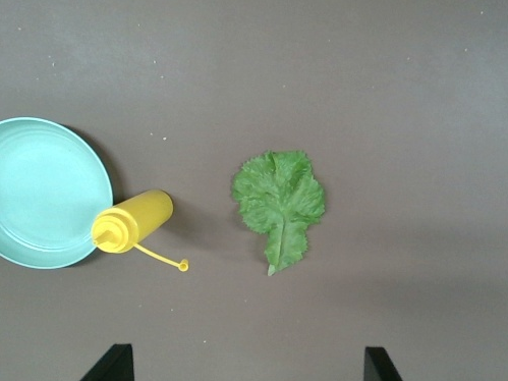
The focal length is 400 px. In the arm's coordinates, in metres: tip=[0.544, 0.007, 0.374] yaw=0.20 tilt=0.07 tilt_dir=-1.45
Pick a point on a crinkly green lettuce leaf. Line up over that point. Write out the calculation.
Crinkly green lettuce leaf: at (279, 196)
Spot straight below the gripper: (268, 207)
Gap right in the image ≈ 0.014 m
Gap up in the image ≈ 0.014 m
Image right, in the arm's axes = (cos(yaw), sin(yaw)) = (cos(0.20), sin(0.20)) = (0.980, 0.199)
Image up, in the arm's axes = (-sin(yaw), cos(yaw)) = (-0.199, 0.980)
Move = gap right × image right + gap up × image up = 0.014 × (0.980, 0.199) + 0.014 × (-0.199, 0.980) = (0.011, 0.017) m
Goal = tip + move = (0.544, 0.007) + (0.011, 0.017) = (0.555, 0.024) m
Length of the move = √(0.011² + 0.017²) = 0.02025 m
Lined up to begin with (within 0.02 m)? 0.02025 ≥ 0.02, so no
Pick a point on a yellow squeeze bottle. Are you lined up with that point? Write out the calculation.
Yellow squeeze bottle: at (123, 225)
Spot straight below the gripper: (268, 207)
Gap right in the image ≈ -0.140 m
Gap up in the image ≈ 0.007 m, ignoring height (the point only appears below the landing spot because of the viewpoint)
Image right, in the arm's axes = (cos(yaw), sin(yaw)) = (cos(0.20), sin(0.20)) = (0.980, 0.199)
Image up, in the arm's axes = (-sin(yaw), cos(yaw)) = (-0.199, 0.980)
Move = gap right × image right + gap up × image up = -0.140 × (0.980, 0.199) + 0.007 × (-0.199, 0.980) = (-0.139, -0.021) m
Goal = tip + move = (0.544, 0.007) + (-0.139, -0.021) = (0.405, -0.014) m
Length of the move = √((-0.139)² + (-0.021)²) = 0.141 m
Lined up (within 0.02 m)? 0.141 ≥ 0.02, so no
